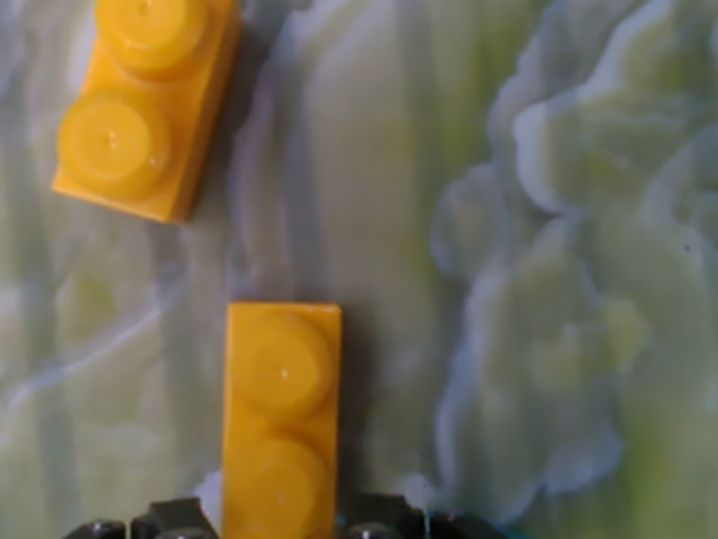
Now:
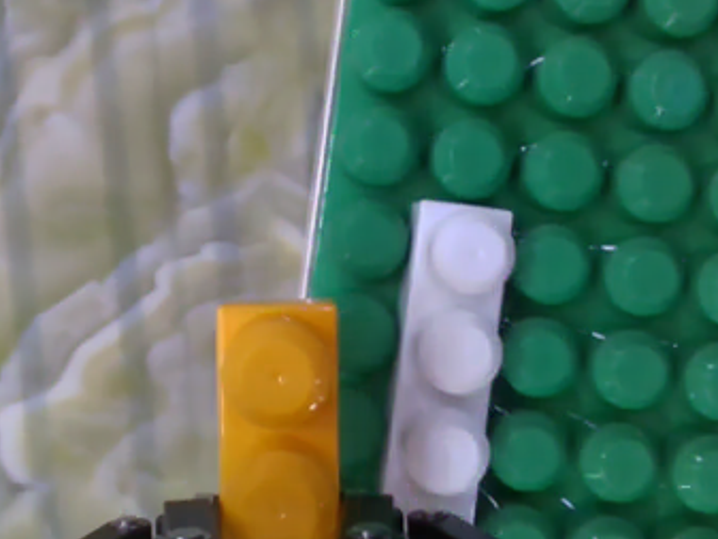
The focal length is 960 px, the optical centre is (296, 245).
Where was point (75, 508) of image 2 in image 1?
[621, 242]
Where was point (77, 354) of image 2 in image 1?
[616, 36]
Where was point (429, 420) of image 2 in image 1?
out of view
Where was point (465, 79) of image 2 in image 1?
out of view
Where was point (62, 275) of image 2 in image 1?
out of view
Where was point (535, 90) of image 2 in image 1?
out of view
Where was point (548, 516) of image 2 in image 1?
out of view
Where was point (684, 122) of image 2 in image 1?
out of view
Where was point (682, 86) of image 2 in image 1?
out of view
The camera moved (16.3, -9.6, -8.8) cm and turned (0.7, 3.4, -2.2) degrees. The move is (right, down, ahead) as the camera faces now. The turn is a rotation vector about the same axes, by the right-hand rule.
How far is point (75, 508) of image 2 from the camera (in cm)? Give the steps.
Match in image 1: (621, 242)
Lens distortion: small
With the camera's turn undone = (621, 242) rotated by (-0.7, -3.4, 2.2) degrees = (558, 265)
Parallax in x = 558 - 75 = 483 px
Pixels from centre = 558 - 296 = 262 px
Depth = (focal length * move right - pixels from centre * move ahead) / parallax = (960 * 16.3 - 262 * (-8.8)) / 483 = (15648 - (-2305.6)) / 483 = 17953.6 / 483 = 37.2 cm
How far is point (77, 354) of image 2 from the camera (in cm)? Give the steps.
Match in image 1: (616, 36)
Lens distortion: small
With the camera's turn undone = (616, 36) rotated by (-0.7, -3.4, 2.2) degrees = (561, 63)
Parallax in x = 561 - 77 = 484 px
Pixels from centre = 561 - 296 = 265 px
Depth = (focal length * move right - pixels from centre * move ahead) / parallax = (960 * 16.3 - 265 * (-8.8)) / 484 = (15648 - (-2332)) / 484 = 17980 / 484 = 37.1 cm
